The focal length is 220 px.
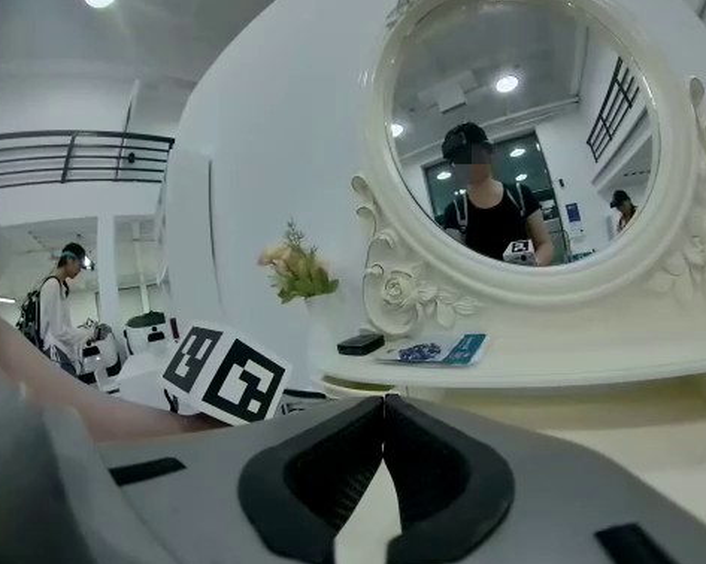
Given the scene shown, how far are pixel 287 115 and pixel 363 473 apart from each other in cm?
83.7

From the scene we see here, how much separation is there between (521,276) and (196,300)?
52.24 inches

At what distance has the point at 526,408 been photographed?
0.22 metres

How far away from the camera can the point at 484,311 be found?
287 millimetres

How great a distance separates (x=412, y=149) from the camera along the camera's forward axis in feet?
1.16

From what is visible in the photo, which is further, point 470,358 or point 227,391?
point 470,358

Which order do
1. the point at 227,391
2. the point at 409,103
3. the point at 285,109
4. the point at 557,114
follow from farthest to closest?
the point at 285,109, the point at 409,103, the point at 557,114, the point at 227,391

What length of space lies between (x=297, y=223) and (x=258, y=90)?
691 mm

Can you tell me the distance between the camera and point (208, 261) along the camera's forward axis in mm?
1137

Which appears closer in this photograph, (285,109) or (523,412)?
(523,412)

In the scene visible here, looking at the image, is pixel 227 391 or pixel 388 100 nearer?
pixel 227 391

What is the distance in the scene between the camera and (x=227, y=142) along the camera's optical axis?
97.2 centimetres

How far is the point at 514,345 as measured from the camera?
0.25m

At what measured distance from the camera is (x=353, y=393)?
0.28m

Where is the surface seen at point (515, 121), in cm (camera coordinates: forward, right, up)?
(24.3, 23.5, 24.5)

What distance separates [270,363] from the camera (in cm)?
17.5

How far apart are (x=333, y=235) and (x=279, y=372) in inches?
15.46

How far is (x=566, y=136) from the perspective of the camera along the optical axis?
19.8cm

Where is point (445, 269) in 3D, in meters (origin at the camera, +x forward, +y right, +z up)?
(0.309, 0.134, 0.019)

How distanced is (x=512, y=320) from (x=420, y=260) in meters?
0.17

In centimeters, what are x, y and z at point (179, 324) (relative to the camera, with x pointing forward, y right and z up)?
(100.4, -87.1, -20.7)

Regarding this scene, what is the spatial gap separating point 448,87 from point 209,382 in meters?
0.51

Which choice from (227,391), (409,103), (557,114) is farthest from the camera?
(409,103)
